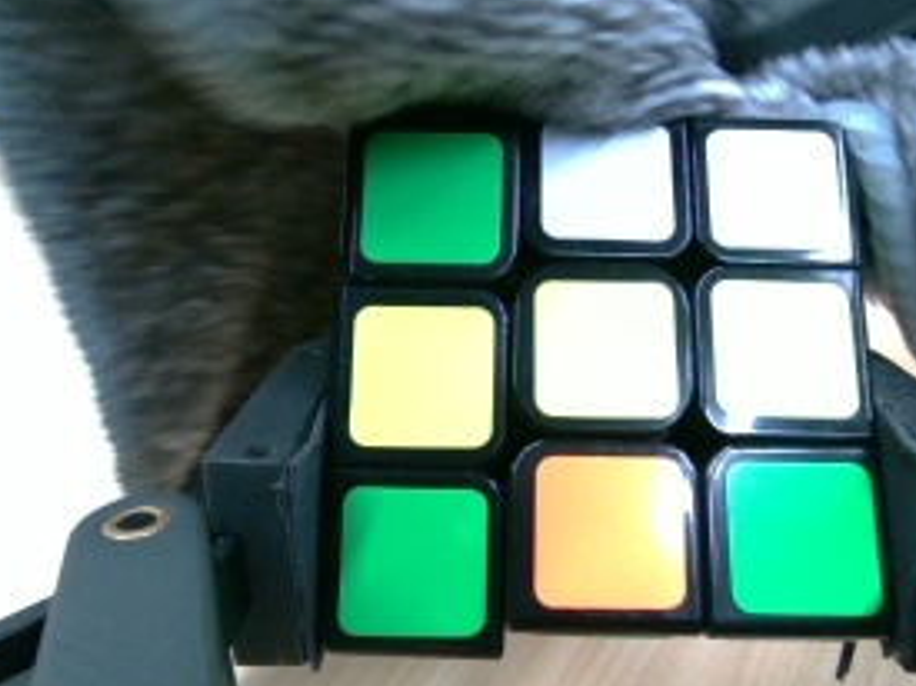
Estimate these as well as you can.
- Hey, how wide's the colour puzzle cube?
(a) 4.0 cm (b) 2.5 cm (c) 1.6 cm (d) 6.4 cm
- d
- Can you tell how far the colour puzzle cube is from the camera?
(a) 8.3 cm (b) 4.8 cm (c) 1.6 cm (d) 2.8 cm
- a
